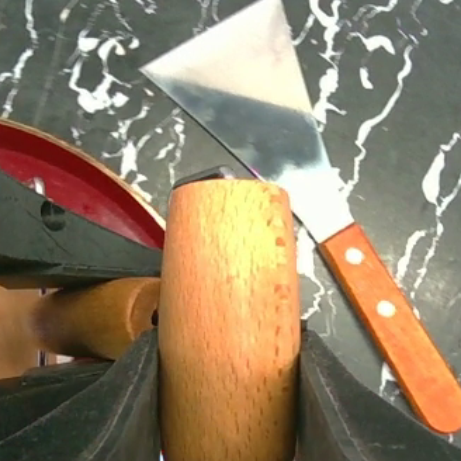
To place the wooden handle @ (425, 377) at the metal scraper, the robot would have to move it horizontally to the left in the image.
The answer for where the metal scraper is vertically in the image relative to the wooden handle is up.
